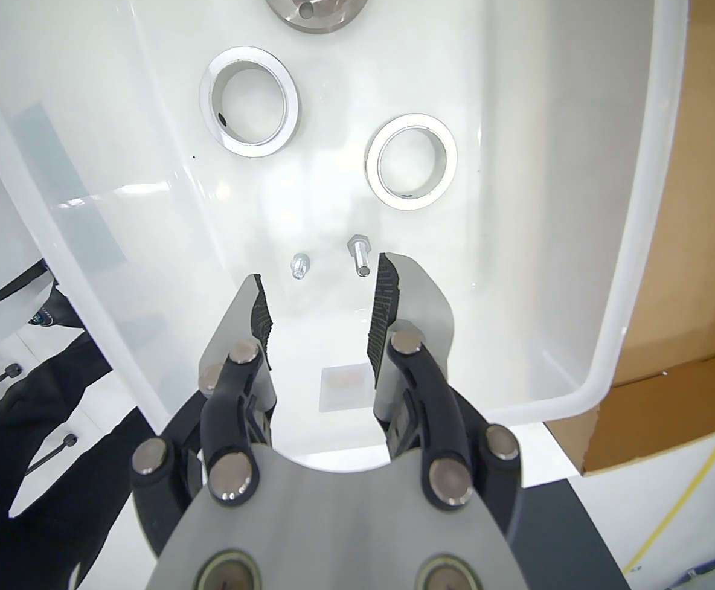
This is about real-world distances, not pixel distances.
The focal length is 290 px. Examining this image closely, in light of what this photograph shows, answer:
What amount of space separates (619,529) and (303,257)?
350.8cm

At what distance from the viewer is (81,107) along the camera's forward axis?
0.106m

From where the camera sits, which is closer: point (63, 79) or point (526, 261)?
point (63, 79)

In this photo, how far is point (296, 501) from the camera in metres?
0.056

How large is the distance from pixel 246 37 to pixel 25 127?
104 millimetres

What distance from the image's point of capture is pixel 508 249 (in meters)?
0.197

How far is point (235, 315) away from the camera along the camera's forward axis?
0.333ft

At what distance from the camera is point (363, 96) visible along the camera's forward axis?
14.8cm

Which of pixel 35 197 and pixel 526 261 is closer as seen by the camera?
pixel 35 197

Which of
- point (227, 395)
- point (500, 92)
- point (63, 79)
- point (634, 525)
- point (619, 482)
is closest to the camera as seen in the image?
point (227, 395)

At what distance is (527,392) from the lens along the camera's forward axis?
138 mm

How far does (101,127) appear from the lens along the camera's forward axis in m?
0.116

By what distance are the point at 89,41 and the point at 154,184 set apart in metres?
0.069

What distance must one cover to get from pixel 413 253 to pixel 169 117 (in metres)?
0.162

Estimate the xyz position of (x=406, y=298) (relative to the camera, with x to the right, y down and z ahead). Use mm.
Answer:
(16, 1, 102)

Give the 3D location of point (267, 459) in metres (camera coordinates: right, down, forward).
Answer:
(-0.020, 0.035, 0.062)

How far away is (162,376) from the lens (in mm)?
128

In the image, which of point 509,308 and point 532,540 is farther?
point 532,540

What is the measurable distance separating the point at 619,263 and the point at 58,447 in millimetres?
2067

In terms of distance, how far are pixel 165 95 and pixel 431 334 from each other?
17.9 cm

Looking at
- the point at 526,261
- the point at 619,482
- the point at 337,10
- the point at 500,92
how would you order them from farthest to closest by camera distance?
the point at 619,482, the point at 526,261, the point at 500,92, the point at 337,10

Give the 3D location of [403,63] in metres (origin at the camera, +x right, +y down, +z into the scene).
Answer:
(0.023, -0.120, 0.142)

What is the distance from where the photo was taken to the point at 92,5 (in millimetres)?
113
